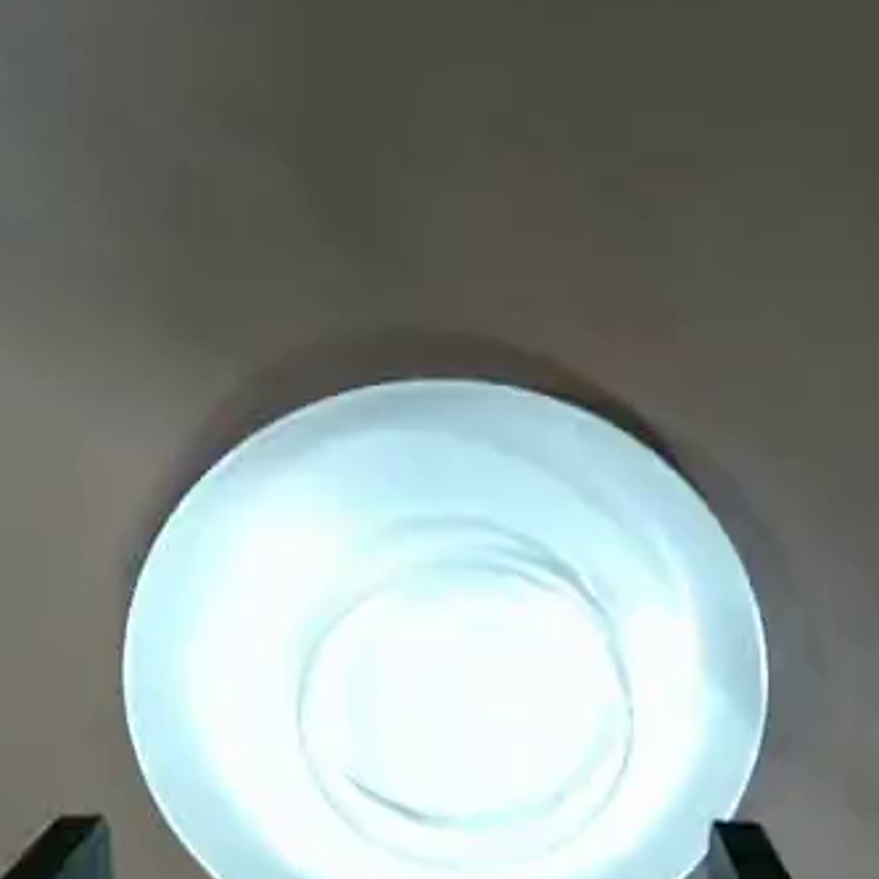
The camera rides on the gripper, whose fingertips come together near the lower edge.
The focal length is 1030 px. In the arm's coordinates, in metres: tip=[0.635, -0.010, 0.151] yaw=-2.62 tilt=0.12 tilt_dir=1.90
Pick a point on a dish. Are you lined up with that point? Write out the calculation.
Dish: at (444, 677)
Going straight down, the gripper lands at: (459, 565)
Gap right in the image ~ -0.005 m
Gap up in the image ~ -0.034 m
Image right, in the arm's axes = (cos(yaw), sin(yaw)) = (cos(-2.62), sin(-2.62)) = (-0.867, -0.498)
Image up, in the arm's axes = (-sin(yaw), cos(yaw)) = (0.498, -0.867)
Move = gap right * image right + gap up * image up = -0.005 * (-0.867, -0.498) + (-0.034) * (0.498, -0.867) = (-0.013, 0.032) m
Target = tip + move = (0.635, -0.010) + (-0.013, 0.032) = (0.622, 0.022) m
Distance to move = sqrt((-0.013)**2 + 0.032**2) = 0.035 m
Lined up (within 0.02 m)? 0.035 >= 0.02, so no
